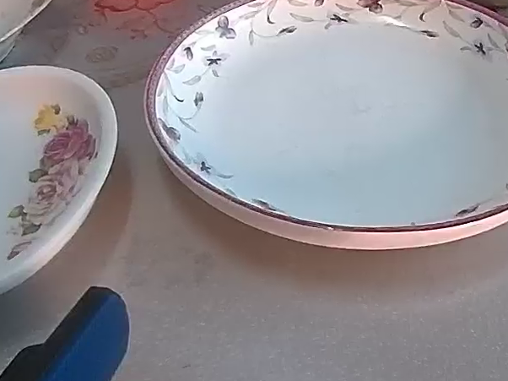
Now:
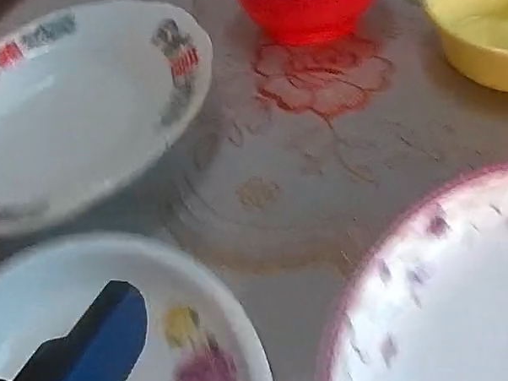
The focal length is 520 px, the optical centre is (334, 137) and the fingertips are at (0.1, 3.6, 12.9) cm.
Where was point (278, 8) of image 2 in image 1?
out of view
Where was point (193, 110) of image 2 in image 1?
[49, 1]
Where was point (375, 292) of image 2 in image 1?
[182, 63]
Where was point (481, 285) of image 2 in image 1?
[266, 65]
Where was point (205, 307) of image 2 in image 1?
[65, 94]
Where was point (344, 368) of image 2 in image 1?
[164, 101]
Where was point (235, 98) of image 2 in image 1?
[79, 13]
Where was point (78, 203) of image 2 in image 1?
out of view
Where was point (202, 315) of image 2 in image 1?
[63, 104]
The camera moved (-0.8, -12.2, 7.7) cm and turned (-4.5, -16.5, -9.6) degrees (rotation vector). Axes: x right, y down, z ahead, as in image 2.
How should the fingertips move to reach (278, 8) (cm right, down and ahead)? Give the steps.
Same point in image 1: out of view, so can't triangulate
Depth ~ 30.0 cm
Right of the camera ~ -3.4 cm
Down from the camera ~ -7.6 cm
From the fingertips = (right, down, depth) - fingertips = (-3.4, -7.6, 30.0) - (0.1, 3.6, 12.9) = (-3.5, -11.2, 17.1) cm
Between the fingers? no
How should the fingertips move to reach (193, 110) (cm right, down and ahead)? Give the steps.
Same point in image 1: (49, 1)
Lens distortion: too large to triangulate
Depth ~ 24.8 cm
Right of the camera ~ -6.9 cm
Down from the camera ~ -1.3 cm
From the fingertips = (right, down, depth) - fingertips = (-6.9, -1.3, 24.8) - (0.1, 3.6, 12.9) = (-7.0, -4.9, 11.9) cm
Between the fingers? no
